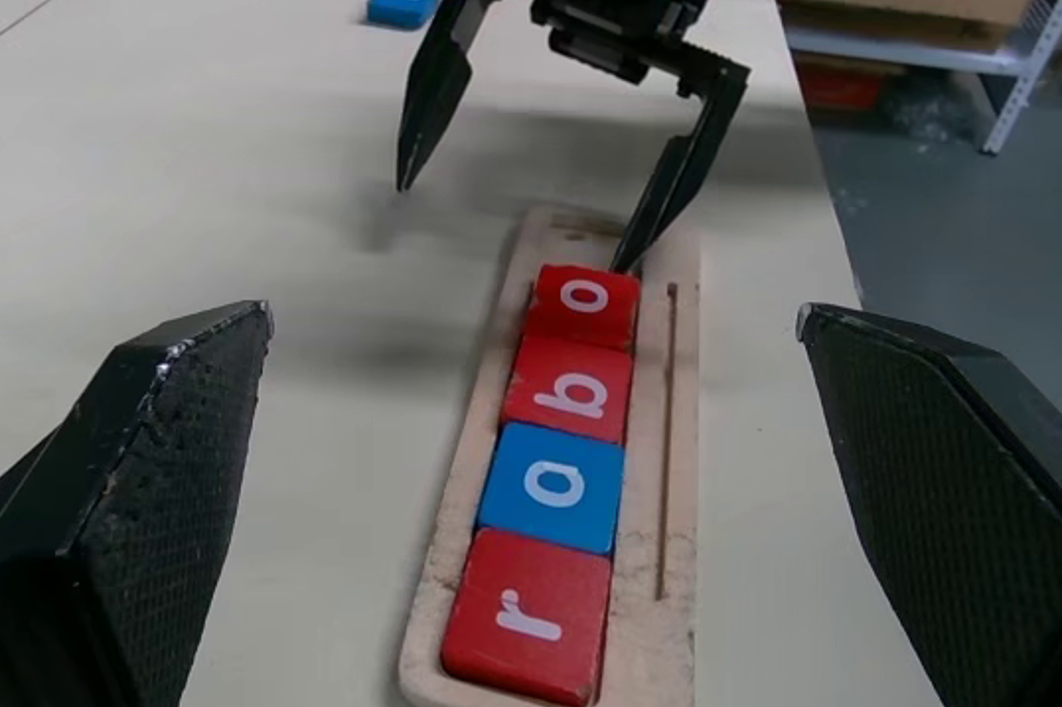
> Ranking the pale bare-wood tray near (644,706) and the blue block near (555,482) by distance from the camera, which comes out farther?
the blue block
